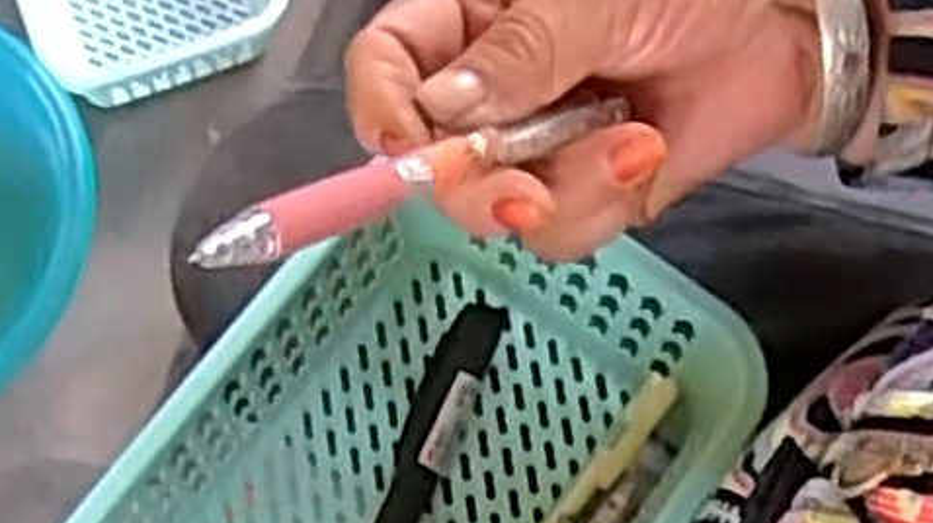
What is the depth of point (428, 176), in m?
0.294
